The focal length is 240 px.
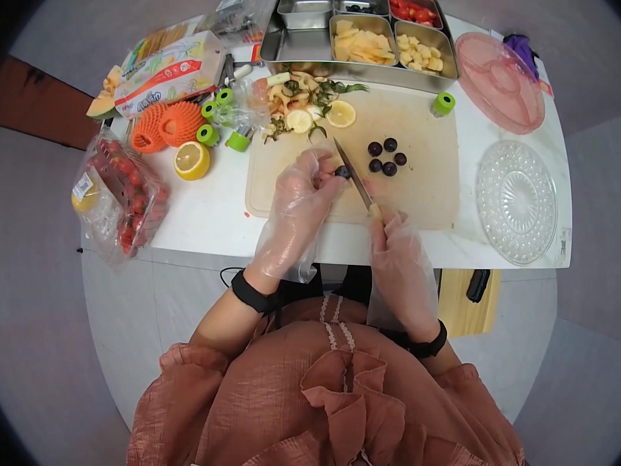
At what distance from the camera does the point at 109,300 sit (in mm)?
978

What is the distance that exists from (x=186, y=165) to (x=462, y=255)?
17.89 inches

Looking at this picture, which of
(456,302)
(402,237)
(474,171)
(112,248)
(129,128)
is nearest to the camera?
(402,237)

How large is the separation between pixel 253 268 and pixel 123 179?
0.255 m

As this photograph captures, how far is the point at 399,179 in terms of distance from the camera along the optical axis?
33.4 centimetres

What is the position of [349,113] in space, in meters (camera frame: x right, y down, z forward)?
(0.057, -0.184, 0.333)

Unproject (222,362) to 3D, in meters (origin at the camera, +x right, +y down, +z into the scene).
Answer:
(-0.114, 0.163, 0.257)

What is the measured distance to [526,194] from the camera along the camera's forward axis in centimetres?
30.6

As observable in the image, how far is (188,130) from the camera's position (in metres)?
0.314

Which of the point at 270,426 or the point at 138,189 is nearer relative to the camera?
the point at 270,426

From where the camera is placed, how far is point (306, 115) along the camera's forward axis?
336mm

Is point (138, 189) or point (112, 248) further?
point (138, 189)

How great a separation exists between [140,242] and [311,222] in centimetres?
31.4

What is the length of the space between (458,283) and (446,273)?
0.055 metres

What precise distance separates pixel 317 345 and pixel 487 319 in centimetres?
68.4

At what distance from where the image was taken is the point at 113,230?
289 millimetres

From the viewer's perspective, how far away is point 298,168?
273 millimetres

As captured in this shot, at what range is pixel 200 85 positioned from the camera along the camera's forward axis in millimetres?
313

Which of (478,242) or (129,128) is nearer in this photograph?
(478,242)

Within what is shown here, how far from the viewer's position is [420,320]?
0.876 ft

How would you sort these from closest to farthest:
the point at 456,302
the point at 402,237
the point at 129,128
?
the point at 402,237 < the point at 129,128 < the point at 456,302

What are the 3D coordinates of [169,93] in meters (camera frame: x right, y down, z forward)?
(-0.250, -0.243, 0.311)

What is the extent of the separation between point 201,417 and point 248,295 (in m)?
0.165
